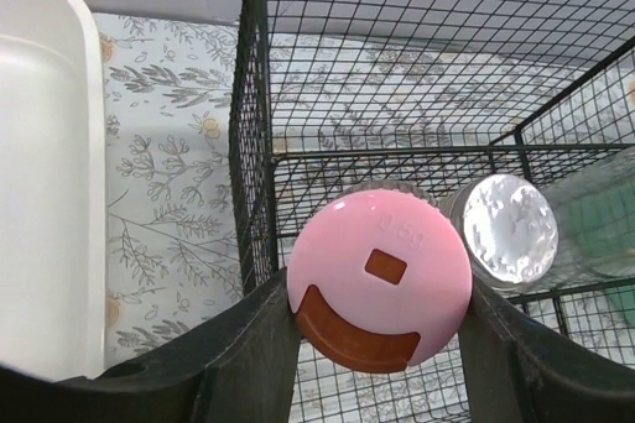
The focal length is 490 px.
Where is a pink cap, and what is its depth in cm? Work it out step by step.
Position in the image: (379, 262)
Edges: (287, 280), (470, 280)
Size in pixels = 470 - 287 = 183 px
Real size ~ 4.8 cm
Depth = focal length * real size / size in pixels = 490 * 4.8 / 183 = 12.9 cm
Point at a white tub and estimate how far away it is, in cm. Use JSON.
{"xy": [52, 153], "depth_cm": 34.0}
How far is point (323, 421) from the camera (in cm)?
36.1
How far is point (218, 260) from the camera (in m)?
0.364
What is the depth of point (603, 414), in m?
0.049
